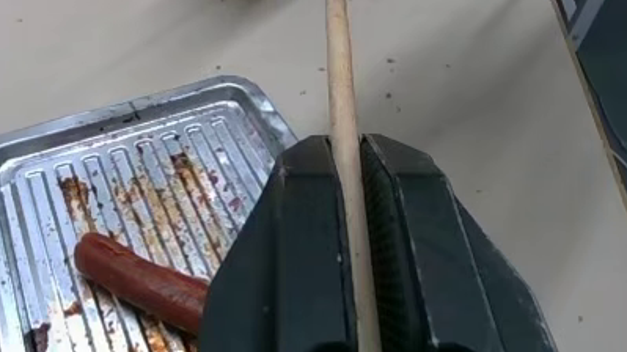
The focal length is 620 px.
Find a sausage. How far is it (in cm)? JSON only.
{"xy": [173, 296], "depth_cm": 22.2}
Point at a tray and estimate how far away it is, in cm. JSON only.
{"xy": [164, 170], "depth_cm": 28.2}
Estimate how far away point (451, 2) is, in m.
0.417
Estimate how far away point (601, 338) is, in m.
0.250
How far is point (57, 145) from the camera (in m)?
0.283
